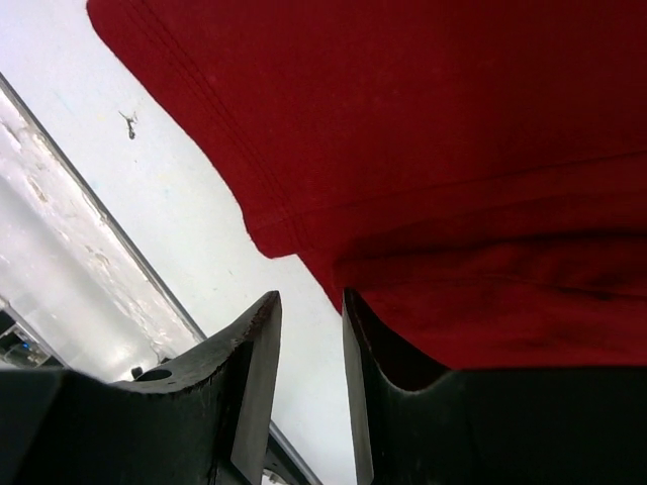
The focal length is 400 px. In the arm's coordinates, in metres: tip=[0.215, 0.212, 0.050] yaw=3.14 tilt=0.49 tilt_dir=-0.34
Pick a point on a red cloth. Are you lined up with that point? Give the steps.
Red cloth: pixel (441, 151)
Where the gripper would land: (334, 264)
Offset right in the picture ≈ 0.034 m
Offset up in the picture ≈ 0.059 m
Picture right, in the arm's axes = (cos(yaw), sin(yaw)) = (cos(3.14), sin(3.14)) = (-1.000, 0.002)
Picture up, in the arm's axes = (-sin(yaw), cos(yaw)) = (-0.002, -1.000)
Move = offset right × picture right + offset up × picture up = 0.034 × (-1.000, 0.002) + 0.059 × (-0.002, -1.000) = (-0.034, -0.059) m
Goal = tip + move = (0.215, 0.212) + (-0.034, -0.059) = (0.181, 0.153) m
Length of the move = √((-0.034)² + (-0.059)²) = 0.068 m
Lined up (within 0.02 m)? 0.068 ≥ 0.02, so no
